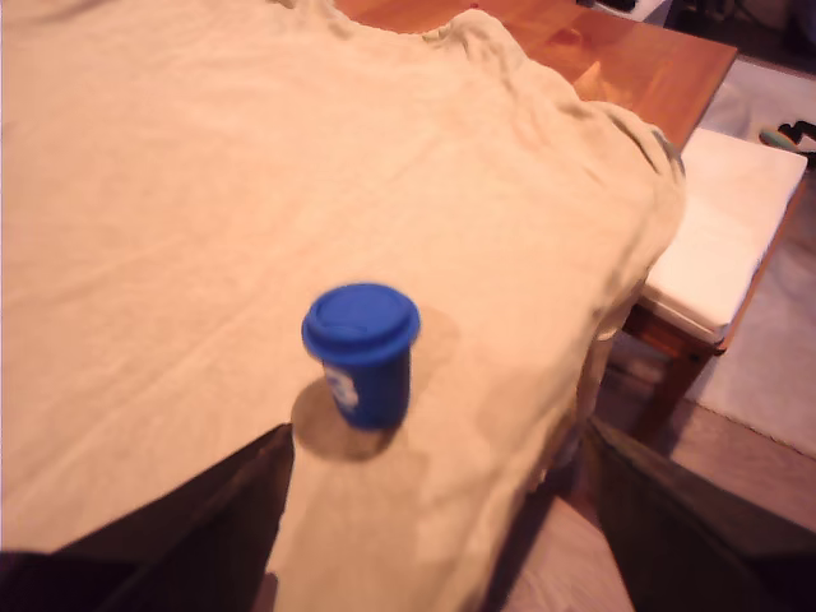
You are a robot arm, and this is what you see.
Physically, the capsule is about 4.5 cm in length.
Of the cushioned seat and the capsule, the camera is farther from the cushioned seat.
The true width of the capsule is 3.1 cm.
